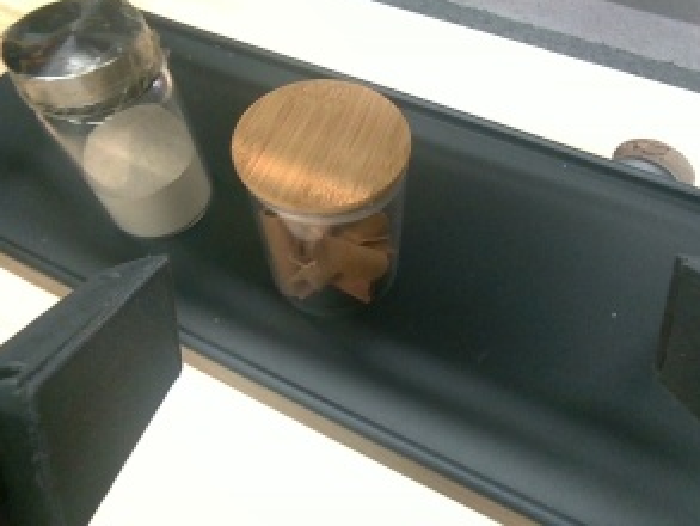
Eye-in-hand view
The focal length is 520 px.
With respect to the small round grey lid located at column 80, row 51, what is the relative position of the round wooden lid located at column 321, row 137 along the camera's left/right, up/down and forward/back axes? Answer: right: 3.6 inches / down: 1.3 inches / back: 0.0 inches
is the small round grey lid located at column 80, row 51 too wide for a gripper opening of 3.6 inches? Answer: no
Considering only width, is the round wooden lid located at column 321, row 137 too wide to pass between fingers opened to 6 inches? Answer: no
